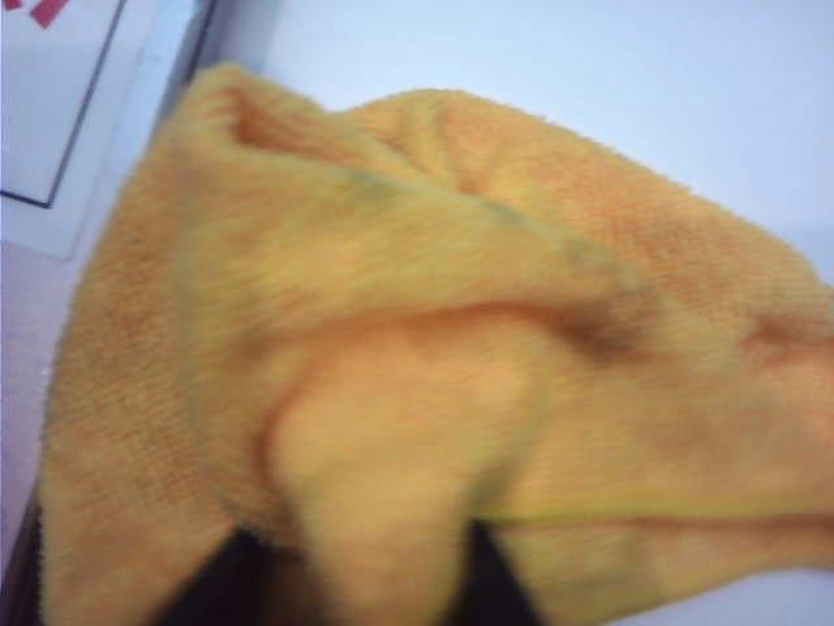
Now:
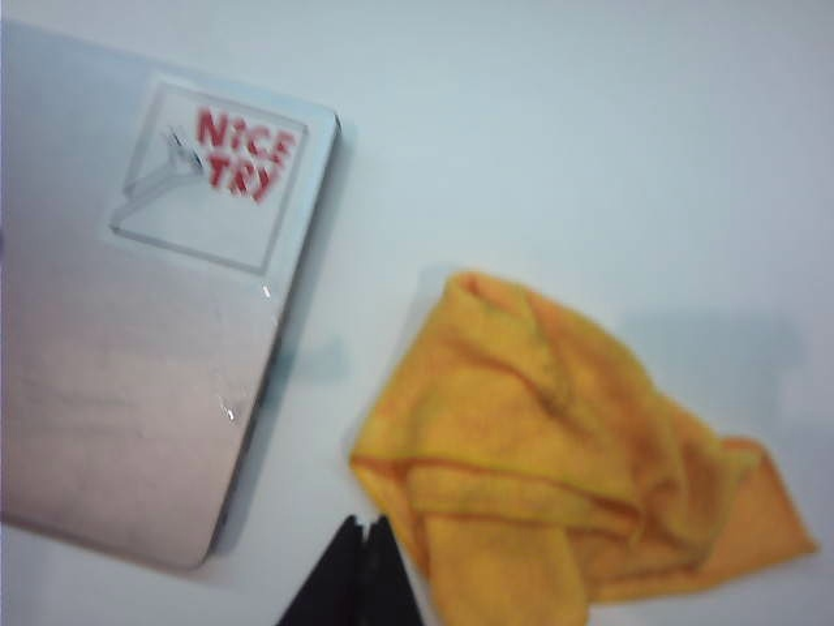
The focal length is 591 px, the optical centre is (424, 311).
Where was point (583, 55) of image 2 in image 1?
out of view
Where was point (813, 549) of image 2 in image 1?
out of view
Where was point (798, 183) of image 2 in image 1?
out of view
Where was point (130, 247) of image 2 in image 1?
out of view
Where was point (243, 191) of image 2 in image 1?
out of view
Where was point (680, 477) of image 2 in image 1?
out of view
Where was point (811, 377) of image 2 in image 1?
out of view
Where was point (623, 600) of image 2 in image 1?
out of view
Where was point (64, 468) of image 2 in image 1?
out of view
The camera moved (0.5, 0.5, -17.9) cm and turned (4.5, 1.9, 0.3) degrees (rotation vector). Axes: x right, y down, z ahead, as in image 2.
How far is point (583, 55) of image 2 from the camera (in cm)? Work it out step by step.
Match in image 1: out of view, so can't triangulate
Depth ~ 32.5 cm
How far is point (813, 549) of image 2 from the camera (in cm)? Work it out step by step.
Match in image 1: out of view, so can't triangulate
Depth ~ 29.6 cm
